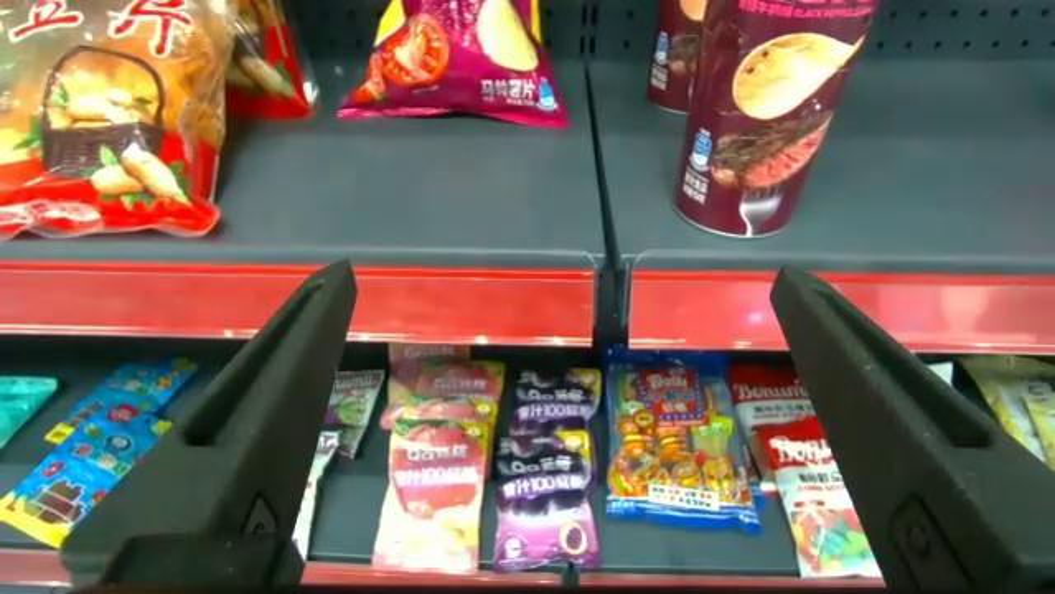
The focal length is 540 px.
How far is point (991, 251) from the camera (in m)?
0.269
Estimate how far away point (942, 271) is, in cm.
25.0
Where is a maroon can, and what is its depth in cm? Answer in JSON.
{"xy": [782, 43], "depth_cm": 22.5}
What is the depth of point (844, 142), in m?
0.356
